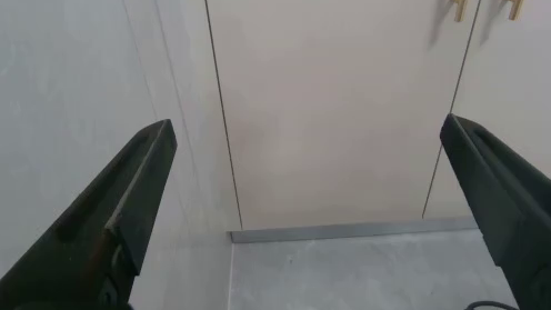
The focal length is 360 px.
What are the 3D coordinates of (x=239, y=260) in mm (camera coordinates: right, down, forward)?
(-80, 237, 822)

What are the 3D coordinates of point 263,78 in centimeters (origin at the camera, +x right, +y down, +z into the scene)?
(-1.8, -12.1, 56.7)

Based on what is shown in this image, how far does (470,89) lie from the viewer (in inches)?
22.71

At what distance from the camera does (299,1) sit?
0.481m

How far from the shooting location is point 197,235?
0.520 m

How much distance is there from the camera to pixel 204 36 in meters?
0.517

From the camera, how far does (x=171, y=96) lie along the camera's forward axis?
0.402 m

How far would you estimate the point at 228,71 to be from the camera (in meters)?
0.559

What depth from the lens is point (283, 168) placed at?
2.251ft

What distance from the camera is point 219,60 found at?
1.795ft

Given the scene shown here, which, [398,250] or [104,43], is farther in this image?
[398,250]

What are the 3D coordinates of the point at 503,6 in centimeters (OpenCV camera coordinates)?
(31.8, -20.7, 48.7)

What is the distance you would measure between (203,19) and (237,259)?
1.750ft

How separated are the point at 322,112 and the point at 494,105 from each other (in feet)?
0.955

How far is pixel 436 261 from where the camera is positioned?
0.823 metres

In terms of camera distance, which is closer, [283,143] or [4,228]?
[4,228]

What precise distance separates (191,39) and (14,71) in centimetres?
36.5

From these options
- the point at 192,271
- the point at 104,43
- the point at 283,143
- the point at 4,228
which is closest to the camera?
the point at 4,228

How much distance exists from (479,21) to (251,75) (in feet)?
1.116

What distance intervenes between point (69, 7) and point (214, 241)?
495 millimetres

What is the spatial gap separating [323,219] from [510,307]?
42.8 cm

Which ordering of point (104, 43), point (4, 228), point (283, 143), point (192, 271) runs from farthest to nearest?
1. point (283, 143)
2. point (192, 271)
3. point (104, 43)
4. point (4, 228)

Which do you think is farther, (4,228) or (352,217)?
(352,217)
